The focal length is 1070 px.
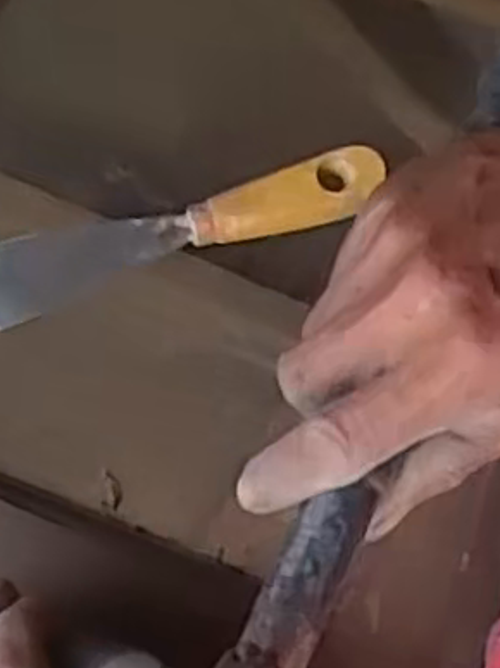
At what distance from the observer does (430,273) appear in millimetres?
309

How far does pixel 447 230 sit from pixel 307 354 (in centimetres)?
5.3

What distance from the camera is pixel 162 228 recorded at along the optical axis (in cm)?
44.8

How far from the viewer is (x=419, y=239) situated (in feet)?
1.043

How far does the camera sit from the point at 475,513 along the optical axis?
412 mm

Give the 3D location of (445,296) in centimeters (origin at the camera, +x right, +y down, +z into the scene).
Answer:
(5.4, -1.0, 30.6)

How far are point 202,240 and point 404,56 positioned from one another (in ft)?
0.860

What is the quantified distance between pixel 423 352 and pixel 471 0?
0.282 metres

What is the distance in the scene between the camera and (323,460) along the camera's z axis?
31.2 centimetres

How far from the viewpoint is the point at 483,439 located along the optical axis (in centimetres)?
33.5

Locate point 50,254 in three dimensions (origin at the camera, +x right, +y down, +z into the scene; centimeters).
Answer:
(-8.3, -3.3, 44.7)

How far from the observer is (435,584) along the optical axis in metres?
0.407

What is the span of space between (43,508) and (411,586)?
14.4 cm

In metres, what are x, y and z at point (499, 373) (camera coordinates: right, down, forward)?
(0.067, 0.011, 0.300)

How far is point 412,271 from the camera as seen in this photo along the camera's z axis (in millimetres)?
313

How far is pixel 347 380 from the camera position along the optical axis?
0.325 meters
